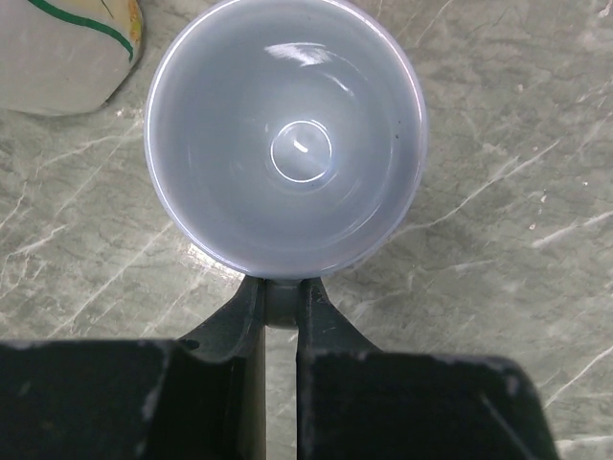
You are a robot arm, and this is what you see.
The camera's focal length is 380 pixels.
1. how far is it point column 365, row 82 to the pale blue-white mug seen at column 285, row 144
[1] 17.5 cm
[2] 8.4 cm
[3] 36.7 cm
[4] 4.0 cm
4
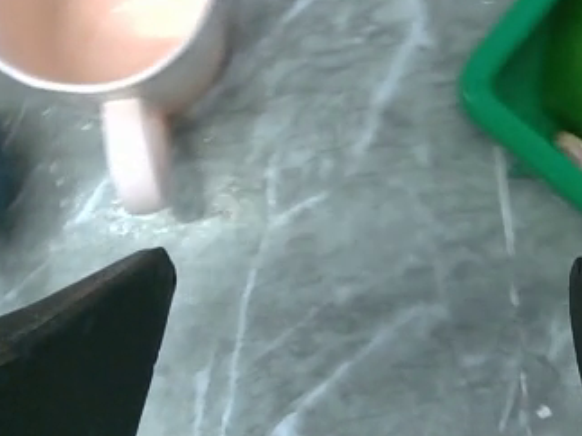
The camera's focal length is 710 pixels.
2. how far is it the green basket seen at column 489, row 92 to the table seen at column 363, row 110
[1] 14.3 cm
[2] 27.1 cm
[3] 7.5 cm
3
